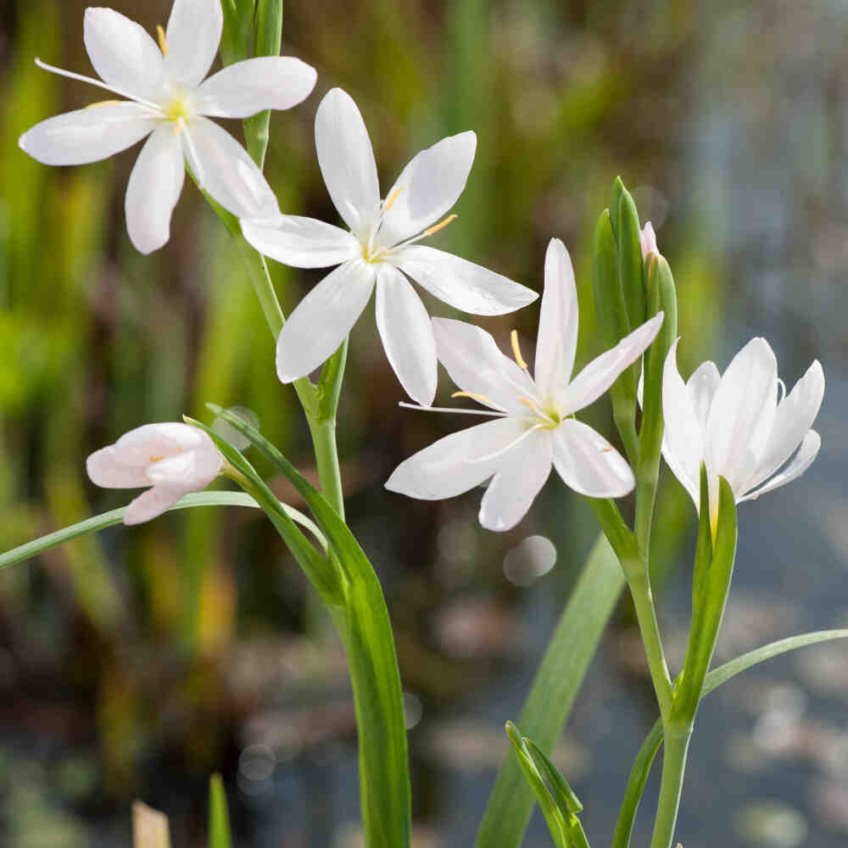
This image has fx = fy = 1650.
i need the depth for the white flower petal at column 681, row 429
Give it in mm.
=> The distance from the camera to the white flower petal at column 681, row 429 is 282 mm.
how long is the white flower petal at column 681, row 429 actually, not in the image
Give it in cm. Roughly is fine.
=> From one end to the other, the white flower petal at column 681, row 429 is roughly 3 cm.
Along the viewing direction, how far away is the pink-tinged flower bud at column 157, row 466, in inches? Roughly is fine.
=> Measured from the camera, the pink-tinged flower bud at column 157, row 466 is 11 in away.
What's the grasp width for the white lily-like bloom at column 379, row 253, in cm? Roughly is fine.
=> From the image, the width of the white lily-like bloom at column 379, row 253 is estimated at 5 cm.
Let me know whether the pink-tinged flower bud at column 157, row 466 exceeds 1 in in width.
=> No
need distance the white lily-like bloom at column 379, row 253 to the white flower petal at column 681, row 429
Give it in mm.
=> A straight line from the white lily-like bloom at column 379, row 253 to the white flower petal at column 681, row 429 would be 60 mm long.
